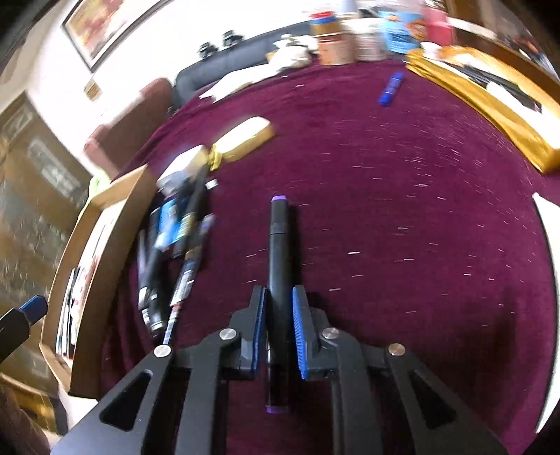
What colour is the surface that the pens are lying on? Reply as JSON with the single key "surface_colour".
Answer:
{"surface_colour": "dark maroon"}
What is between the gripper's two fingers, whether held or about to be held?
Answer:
A black pen or marker
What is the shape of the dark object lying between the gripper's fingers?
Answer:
It is long, thin and straight, like a rod.
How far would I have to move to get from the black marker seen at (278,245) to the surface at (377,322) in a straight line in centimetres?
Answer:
about 8 cm
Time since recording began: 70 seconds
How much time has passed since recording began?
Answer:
70 seconds have passed since recording began.
